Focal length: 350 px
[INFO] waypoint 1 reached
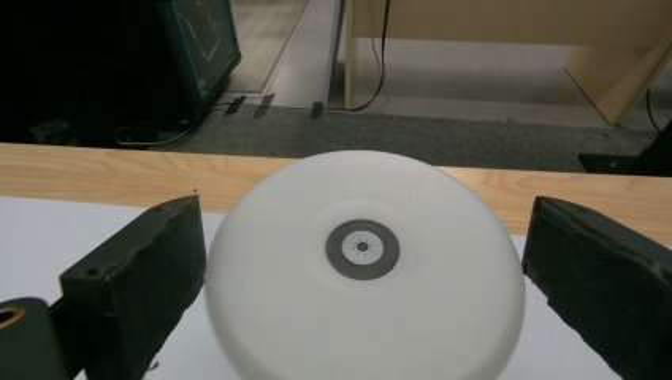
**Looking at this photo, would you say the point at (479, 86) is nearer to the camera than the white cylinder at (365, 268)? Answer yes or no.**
no

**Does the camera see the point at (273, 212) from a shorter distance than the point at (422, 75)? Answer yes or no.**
yes

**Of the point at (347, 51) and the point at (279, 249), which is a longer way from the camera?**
the point at (347, 51)

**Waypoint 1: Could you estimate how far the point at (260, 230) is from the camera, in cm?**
~9.5 cm

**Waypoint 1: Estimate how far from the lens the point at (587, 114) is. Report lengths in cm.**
~155.7 cm

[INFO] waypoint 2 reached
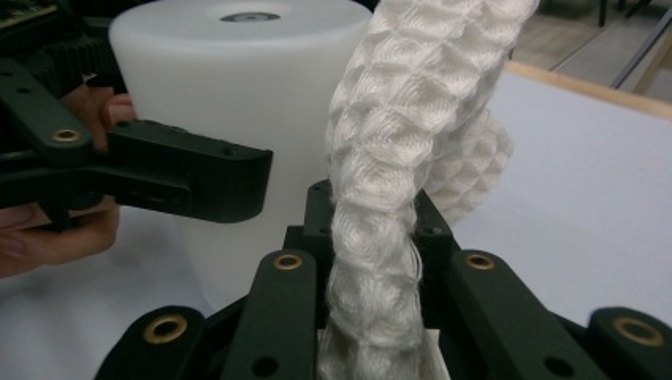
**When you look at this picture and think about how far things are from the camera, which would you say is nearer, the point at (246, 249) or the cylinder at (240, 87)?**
the cylinder at (240, 87)

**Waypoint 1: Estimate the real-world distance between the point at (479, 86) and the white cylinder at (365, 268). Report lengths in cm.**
~188.9 cm

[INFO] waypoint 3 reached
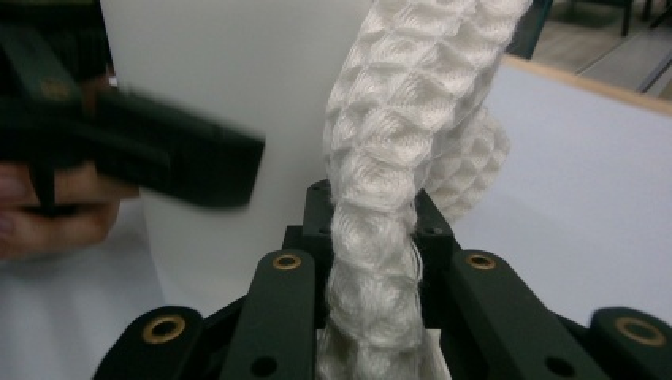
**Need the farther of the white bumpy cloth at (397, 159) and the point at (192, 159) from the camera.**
the point at (192, 159)

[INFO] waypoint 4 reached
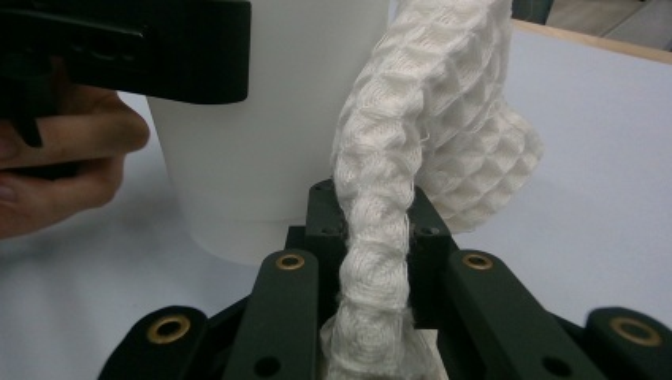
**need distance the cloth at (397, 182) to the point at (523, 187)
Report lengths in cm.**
~16.2 cm

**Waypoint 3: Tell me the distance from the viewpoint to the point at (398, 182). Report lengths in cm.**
~7.4 cm

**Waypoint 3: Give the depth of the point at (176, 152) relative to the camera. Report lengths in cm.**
~11.7 cm

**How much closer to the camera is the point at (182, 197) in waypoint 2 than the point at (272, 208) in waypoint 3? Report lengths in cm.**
2.1 cm

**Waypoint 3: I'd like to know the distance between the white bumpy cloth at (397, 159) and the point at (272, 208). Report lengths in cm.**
~7.2 cm

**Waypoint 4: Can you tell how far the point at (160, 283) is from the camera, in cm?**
~17.3 cm

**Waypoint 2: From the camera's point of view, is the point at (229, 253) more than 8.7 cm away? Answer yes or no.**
yes

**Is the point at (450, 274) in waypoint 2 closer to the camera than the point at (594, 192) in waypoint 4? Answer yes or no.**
yes

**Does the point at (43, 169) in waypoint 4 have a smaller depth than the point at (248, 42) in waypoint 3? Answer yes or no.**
no

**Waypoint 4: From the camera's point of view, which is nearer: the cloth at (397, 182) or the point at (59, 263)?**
the cloth at (397, 182)

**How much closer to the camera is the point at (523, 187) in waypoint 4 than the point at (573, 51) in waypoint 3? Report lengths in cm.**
208.0 cm

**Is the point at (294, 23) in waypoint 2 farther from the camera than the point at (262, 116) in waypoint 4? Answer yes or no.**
no

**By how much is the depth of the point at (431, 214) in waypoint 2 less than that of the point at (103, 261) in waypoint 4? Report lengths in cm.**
9.6 cm

